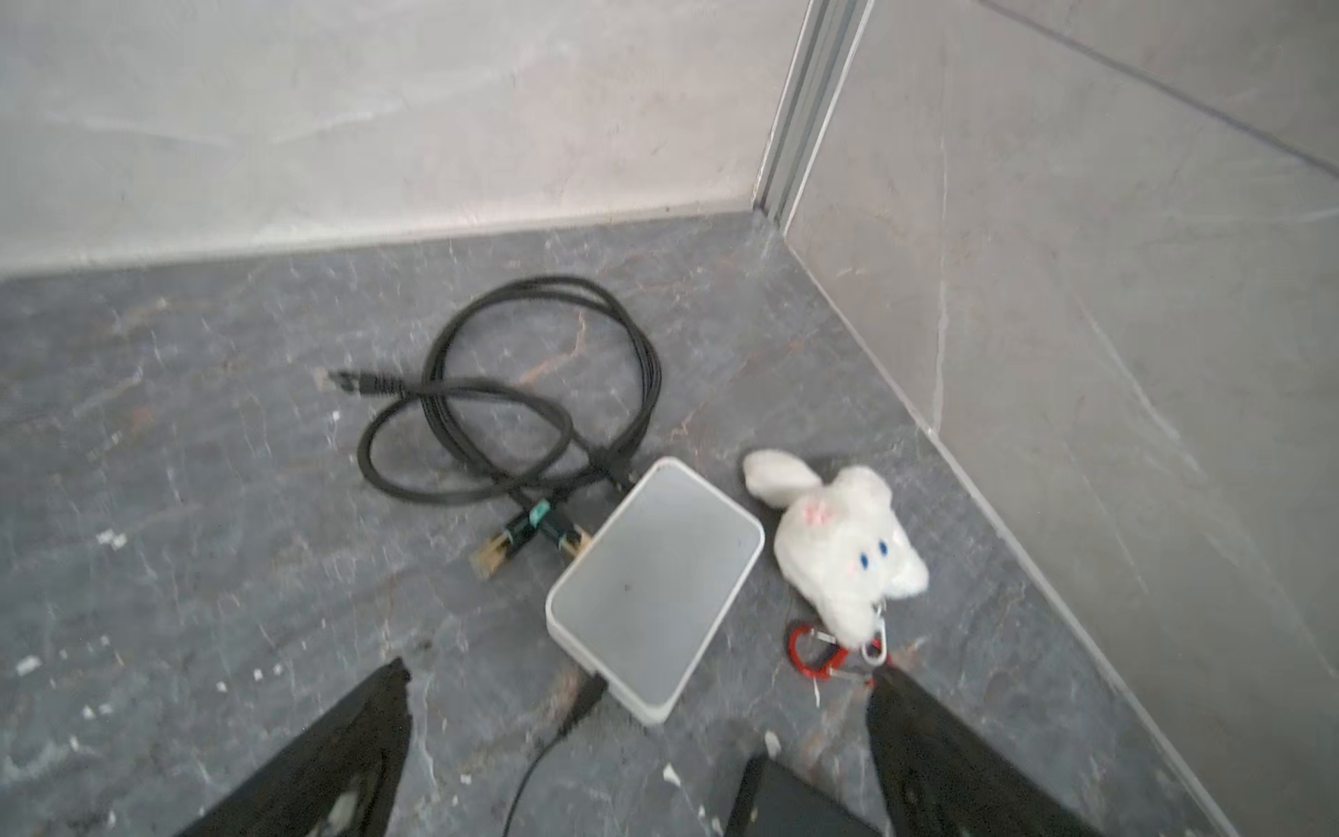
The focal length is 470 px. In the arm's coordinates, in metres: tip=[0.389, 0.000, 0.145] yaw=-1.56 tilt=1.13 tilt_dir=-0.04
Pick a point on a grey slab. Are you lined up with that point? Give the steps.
Grey slab: at (174, 437)
Going straight down, the gripper lands at: (604, 752)
Gap right in the picture ≈ -0.251 m
Gap up in the picture ≈ 0.141 m
Picture right, in the arm's axes = (cos(yaw), sin(yaw)) = (cos(-1.56), sin(-1.56)) = (0.011, -1.000)
Picture up, in the arm's axes = (-sin(yaw), cos(yaw)) = (1.000, 0.011)
Move = gap right × picture right + gap up × picture up = -0.251 × (0.011, -1.000) + 0.141 × (1.000, 0.011) = (0.138, 0.253) m
New position = tip + move = (0.389, 0.000) + (0.138, 0.253) = (0.527, 0.253) m
Length of the move = √(0.138² + 0.253²) = 0.288 m
Lined up (within 0.02 m)? 0.288 ≥ 0.02, so no
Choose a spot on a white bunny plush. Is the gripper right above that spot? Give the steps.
White bunny plush: at (848, 559)
Going straight down, the gripper lands at: (604, 752)
Gap right in the picture ≈ 0.113 m
Gap up in the picture ≈ 0.070 m
Picture right, in the arm's axes = (cos(yaw), sin(yaw)) = (cos(-1.56), sin(-1.56)) = (0.011, -1.000)
Picture up, in the arm's axes = (-sin(yaw), cos(yaw)) = (1.000, 0.011)
Move = gap right × picture right + gap up × picture up = 0.113 × (0.011, -1.000) + 0.070 × (1.000, 0.011) = (0.071, -0.112) m
New position = tip + move = (0.389, 0.000) + (0.071, -0.112) = (0.460, -0.112) m
Length of the move = √(0.071² + (-0.112)²) = 0.133 m
Lined up (within 0.02 m)? 0.133 ≥ 0.02, so no
